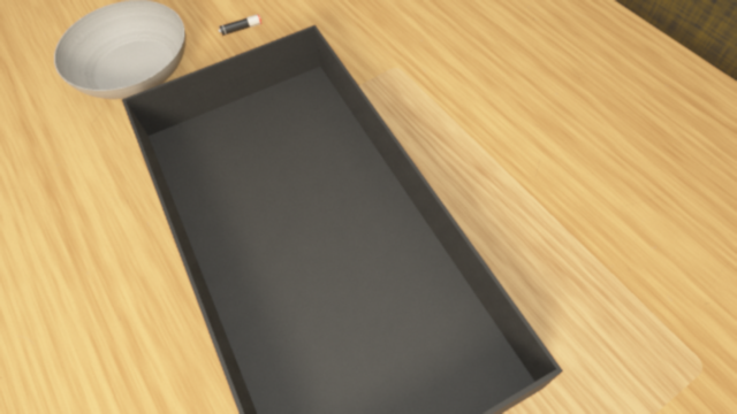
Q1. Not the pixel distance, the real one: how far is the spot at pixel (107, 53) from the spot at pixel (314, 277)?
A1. 34.2 cm

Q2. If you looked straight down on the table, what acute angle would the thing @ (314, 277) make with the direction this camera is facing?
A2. 23°

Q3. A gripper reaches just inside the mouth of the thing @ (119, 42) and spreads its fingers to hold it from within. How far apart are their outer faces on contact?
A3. 12.2 cm

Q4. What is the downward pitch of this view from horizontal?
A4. 59°

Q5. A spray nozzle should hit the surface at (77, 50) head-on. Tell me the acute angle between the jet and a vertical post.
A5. 55°

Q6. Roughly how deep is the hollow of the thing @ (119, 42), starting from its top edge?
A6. 3.2 cm

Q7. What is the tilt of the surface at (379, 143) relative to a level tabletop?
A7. 88°

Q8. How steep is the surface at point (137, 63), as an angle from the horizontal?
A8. 0°

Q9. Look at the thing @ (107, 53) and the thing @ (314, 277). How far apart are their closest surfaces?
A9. 3.0 cm

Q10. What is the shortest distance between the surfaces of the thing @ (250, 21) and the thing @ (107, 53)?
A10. 3.8 cm

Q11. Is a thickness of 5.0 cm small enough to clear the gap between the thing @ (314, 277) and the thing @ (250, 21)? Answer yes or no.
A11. Yes

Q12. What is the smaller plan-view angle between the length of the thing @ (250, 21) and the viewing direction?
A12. 72°

